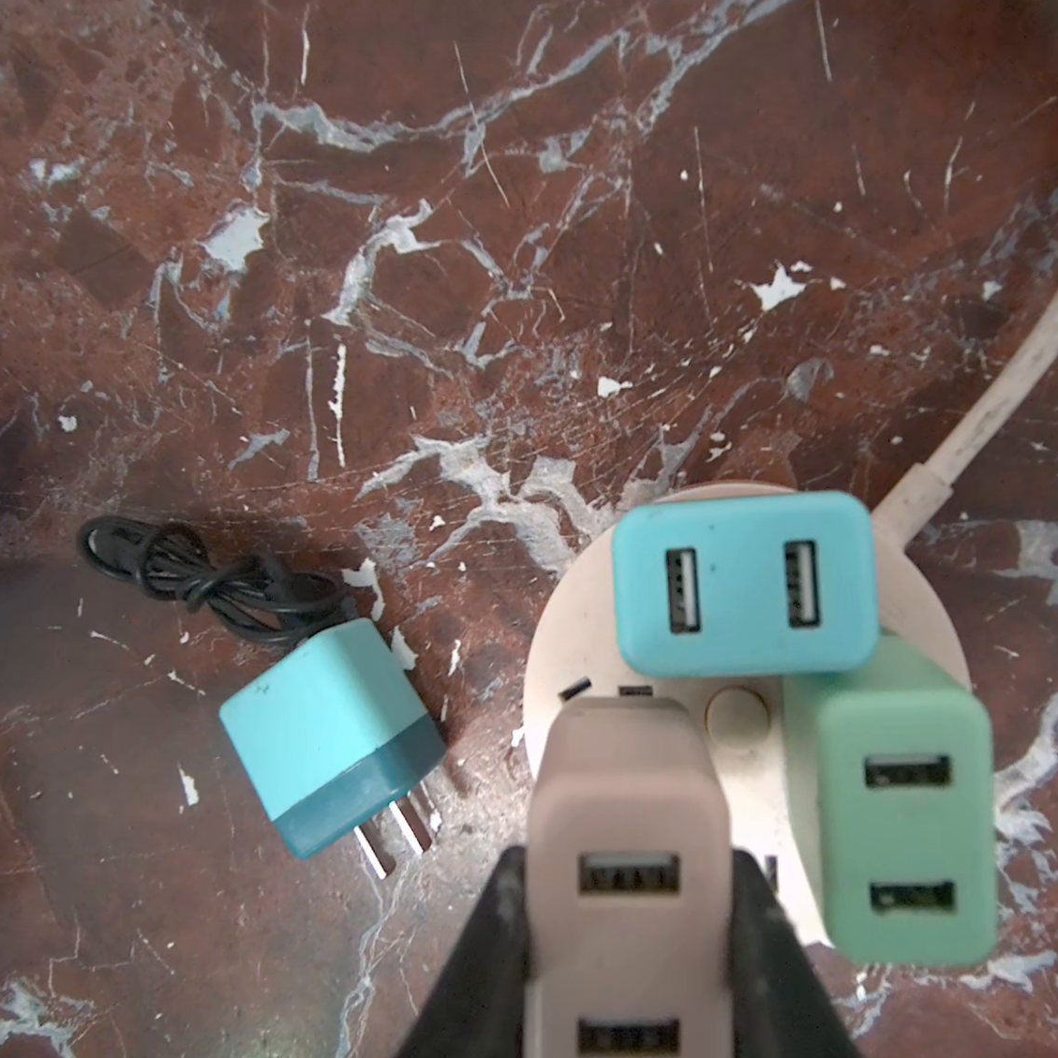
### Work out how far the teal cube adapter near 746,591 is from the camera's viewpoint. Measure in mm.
Measured from the camera, the teal cube adapter near 746,591 is 98 mm away.

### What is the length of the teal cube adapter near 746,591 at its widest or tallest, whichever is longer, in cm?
Judging from the image, the teal cube adapter near 746,591 is about 4.0 cm long.

